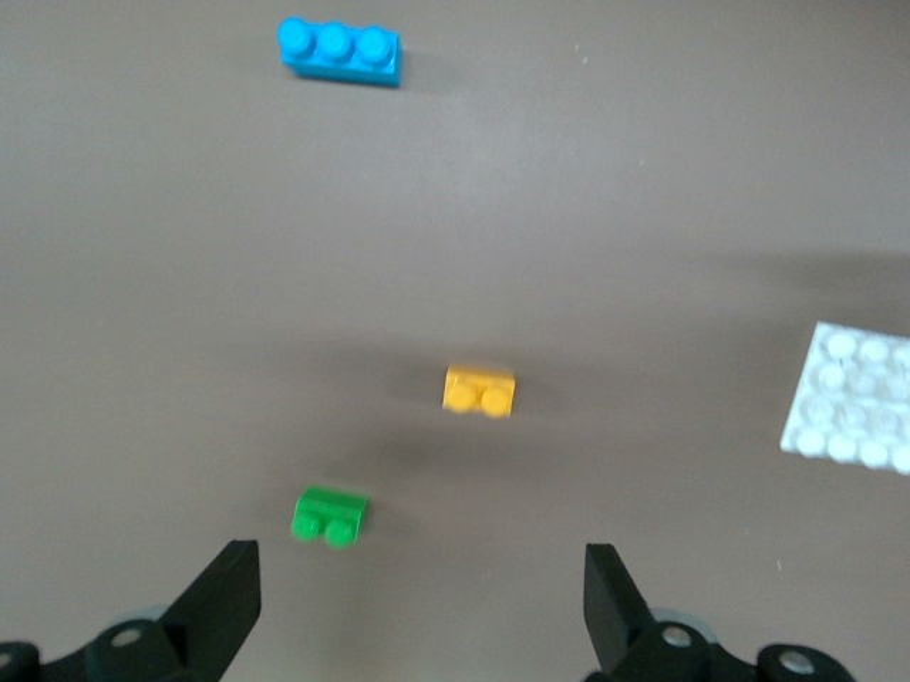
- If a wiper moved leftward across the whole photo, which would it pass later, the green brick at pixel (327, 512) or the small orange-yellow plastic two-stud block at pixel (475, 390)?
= the green brick
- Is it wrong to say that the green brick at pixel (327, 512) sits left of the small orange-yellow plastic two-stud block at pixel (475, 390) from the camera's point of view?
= no
